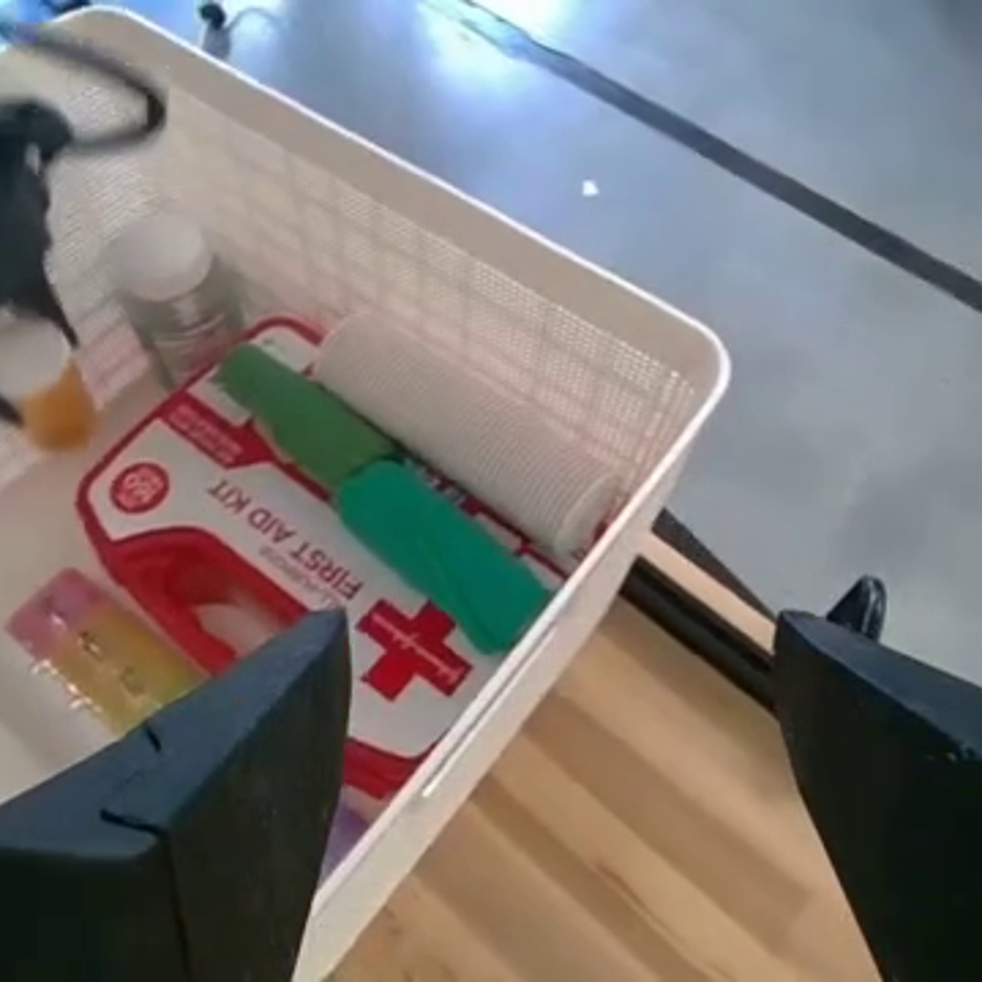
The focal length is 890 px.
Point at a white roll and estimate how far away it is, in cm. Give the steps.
Pixel: (465, 426)
Endpoints: (439, 468), (494, 390)
Size in pixels = √((494 - 439)² + (468 - 390)²) = 95 px
Real size ≈ 4.6 cm
Depth = focal length · real size / size in pixels = 890 · 4.6 / 95 = 43.1 cm
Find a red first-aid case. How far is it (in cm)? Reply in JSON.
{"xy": [216, 533], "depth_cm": 44.4}
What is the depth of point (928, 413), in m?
1.607
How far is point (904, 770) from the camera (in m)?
0.078
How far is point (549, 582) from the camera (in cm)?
41.4
